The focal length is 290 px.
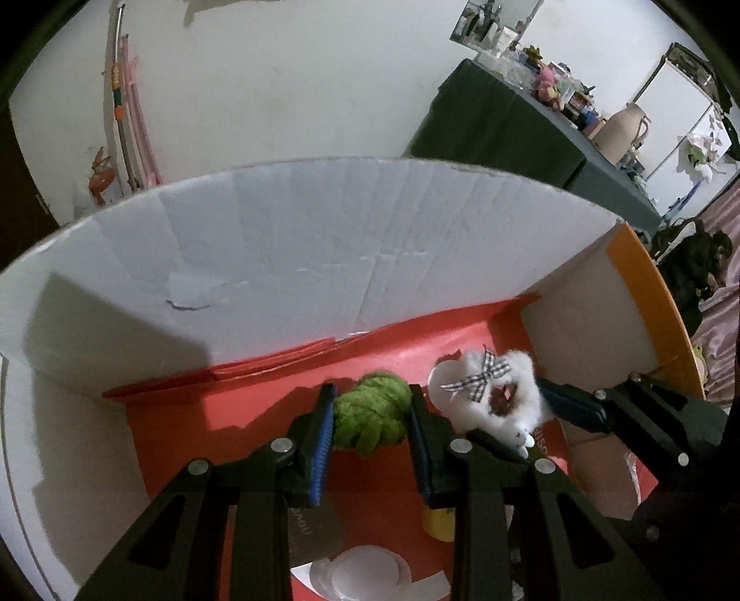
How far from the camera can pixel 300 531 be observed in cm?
9.1

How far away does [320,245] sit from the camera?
0.072 metres

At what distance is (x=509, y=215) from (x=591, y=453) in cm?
18.1

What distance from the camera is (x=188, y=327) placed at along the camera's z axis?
76mm

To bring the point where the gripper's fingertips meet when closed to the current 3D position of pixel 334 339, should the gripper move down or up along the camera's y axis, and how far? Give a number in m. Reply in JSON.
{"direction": "up", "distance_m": 0.027}

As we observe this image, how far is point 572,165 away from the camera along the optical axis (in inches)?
19.97

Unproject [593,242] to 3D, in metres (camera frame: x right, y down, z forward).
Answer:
(0.125, -0.044, 0.119)

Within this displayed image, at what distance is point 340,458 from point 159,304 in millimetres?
106

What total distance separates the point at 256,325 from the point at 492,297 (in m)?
0.121

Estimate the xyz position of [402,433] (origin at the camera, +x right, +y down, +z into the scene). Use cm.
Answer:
(1.2, 4.2, 10.0)

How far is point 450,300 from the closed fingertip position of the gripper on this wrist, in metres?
0.059

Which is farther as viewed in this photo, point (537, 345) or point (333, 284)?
point (537, 345)

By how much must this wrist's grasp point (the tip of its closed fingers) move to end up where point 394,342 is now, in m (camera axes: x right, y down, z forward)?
(0.013, -0.023, 0.020)

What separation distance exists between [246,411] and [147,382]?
1.99 inches

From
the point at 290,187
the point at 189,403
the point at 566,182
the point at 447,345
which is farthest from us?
the point at 566,182

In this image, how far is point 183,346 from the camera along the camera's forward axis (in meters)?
0.084

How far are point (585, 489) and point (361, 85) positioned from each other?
47.68 inches

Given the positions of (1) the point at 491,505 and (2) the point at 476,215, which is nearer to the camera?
(1) the point at 491,505

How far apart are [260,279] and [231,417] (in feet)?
0.271

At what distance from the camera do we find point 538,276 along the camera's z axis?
0.464 ft

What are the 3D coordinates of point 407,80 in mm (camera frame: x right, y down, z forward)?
(142, -926, 791)

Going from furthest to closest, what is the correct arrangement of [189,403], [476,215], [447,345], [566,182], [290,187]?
[566,182]
[447,345]
[189,403]
[476,215]
[290,187]

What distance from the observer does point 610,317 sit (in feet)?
0.414

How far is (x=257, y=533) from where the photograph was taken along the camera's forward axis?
0.046 metres

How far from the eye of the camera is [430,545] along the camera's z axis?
0.115 m

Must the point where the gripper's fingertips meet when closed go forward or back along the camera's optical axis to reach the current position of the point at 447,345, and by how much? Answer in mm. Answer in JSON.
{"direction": "forward", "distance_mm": 34}

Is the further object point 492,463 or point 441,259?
point 441,259
